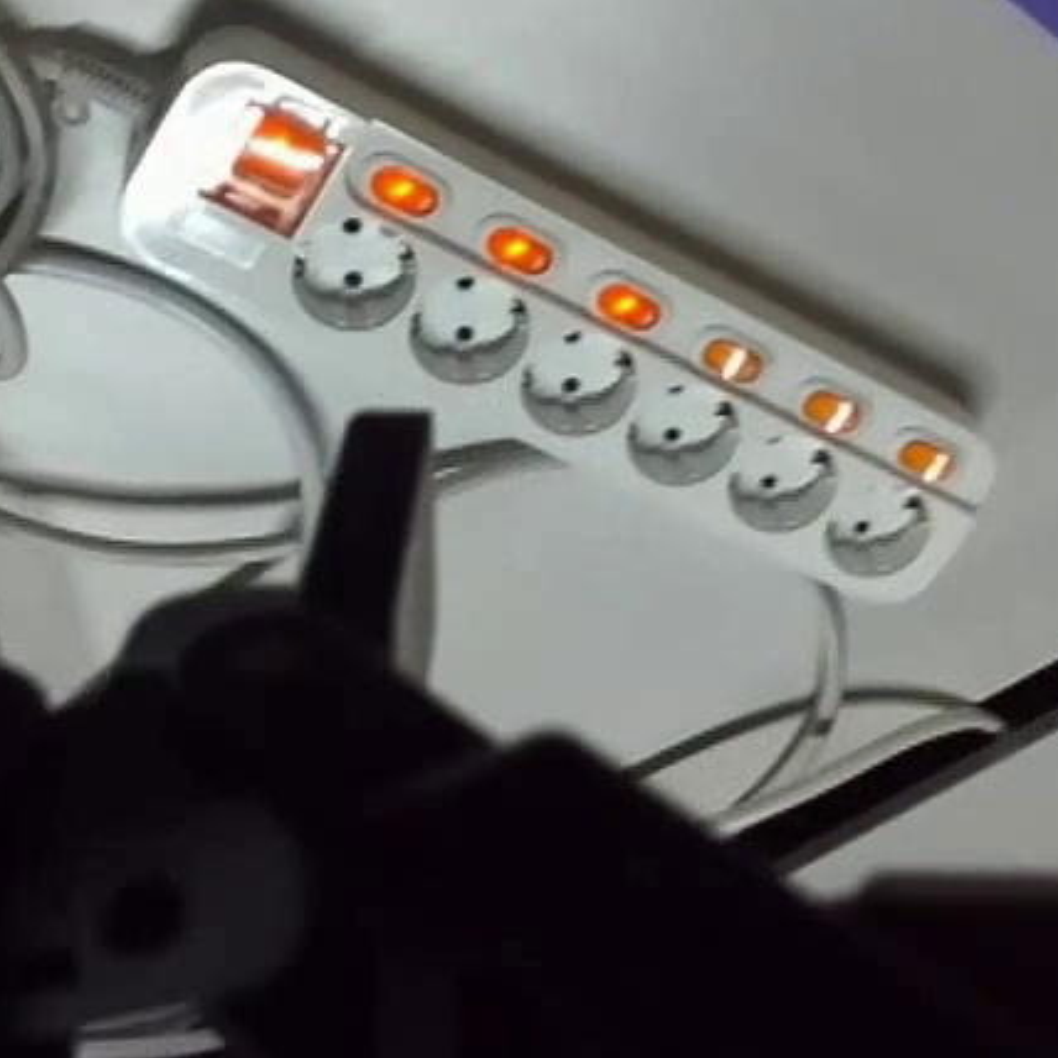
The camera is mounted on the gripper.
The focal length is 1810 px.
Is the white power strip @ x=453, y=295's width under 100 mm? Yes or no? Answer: yes
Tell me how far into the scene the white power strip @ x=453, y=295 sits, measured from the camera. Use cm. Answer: Estimated at 58.9 cm.
